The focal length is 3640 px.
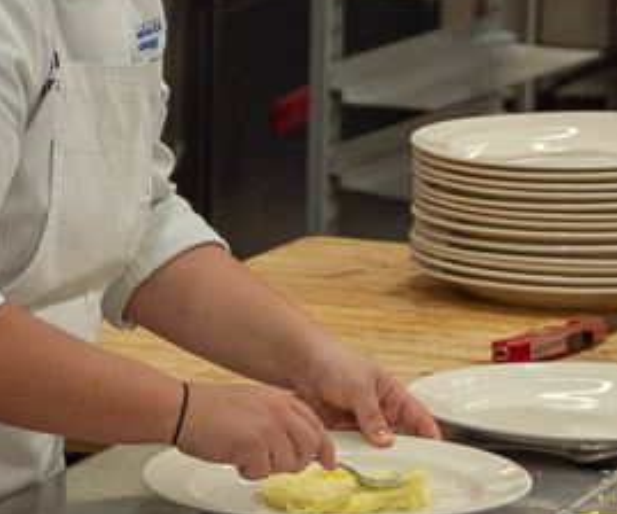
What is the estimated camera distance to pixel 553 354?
4145 millimetres

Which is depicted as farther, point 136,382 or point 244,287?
point 244,287

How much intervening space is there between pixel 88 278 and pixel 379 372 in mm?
313

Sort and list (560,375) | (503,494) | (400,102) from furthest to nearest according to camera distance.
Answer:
1. (400,102)
2. (560,375)
3. (503,494)

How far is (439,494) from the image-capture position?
3295 mm

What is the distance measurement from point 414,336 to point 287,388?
0.57m

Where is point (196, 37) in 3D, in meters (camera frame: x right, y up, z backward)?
(-0.26, 0.51, -8.48)

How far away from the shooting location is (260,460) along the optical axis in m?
3.17

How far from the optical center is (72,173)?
353 cm

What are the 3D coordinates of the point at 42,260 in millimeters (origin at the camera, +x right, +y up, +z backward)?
(-258, -3, -3526)

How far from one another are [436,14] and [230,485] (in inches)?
272

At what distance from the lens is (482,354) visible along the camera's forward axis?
13.7 ft

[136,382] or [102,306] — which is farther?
[102,306]

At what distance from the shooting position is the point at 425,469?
339 cm

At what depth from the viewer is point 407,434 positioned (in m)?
3.66

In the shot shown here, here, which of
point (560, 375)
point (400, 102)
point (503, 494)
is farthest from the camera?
point (400, 102)

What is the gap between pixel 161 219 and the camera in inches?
157

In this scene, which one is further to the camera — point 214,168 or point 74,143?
point 214,168

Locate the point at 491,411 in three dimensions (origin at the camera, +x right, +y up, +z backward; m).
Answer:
(0.19, -0.16, -3.75)

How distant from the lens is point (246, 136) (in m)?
8.86

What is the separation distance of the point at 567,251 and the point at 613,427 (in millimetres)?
900

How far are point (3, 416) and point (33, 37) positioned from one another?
14.9 inches

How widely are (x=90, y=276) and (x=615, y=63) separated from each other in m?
6.62
